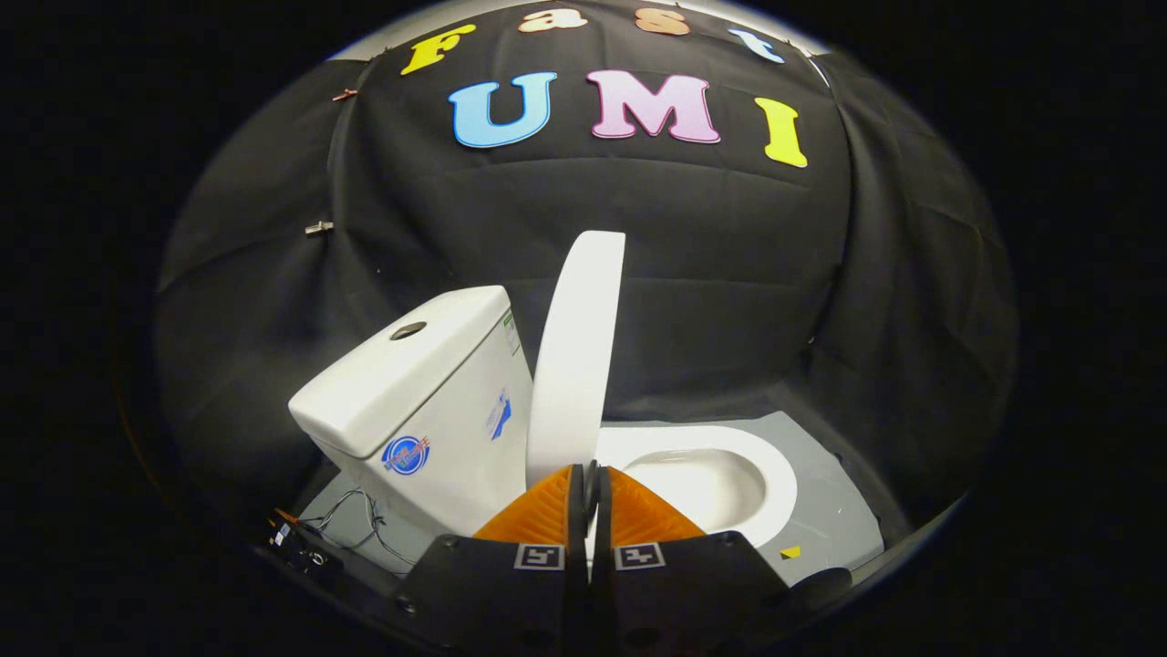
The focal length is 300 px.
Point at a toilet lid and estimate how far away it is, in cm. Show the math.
Pixel: (576, 356)
Edge pixels: (540, 353), (610, 365)
Span in pixels = √((610 - 540)² + (365 - 353)²) = 71 px
Physical span ≈ 3.4 cm
Depth = focal length · physical span / span in pixels = 300 · 3.4 / 71 = 14.4 cm
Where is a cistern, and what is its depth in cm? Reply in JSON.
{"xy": [419, 401], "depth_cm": 21.5}
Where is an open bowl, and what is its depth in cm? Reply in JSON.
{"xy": [707, 483], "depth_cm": 47.2}
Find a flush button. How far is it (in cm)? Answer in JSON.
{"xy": [407, 330], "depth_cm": 29.4}
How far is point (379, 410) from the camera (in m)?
0.169
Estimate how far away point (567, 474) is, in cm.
12.6
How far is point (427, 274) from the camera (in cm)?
80.1
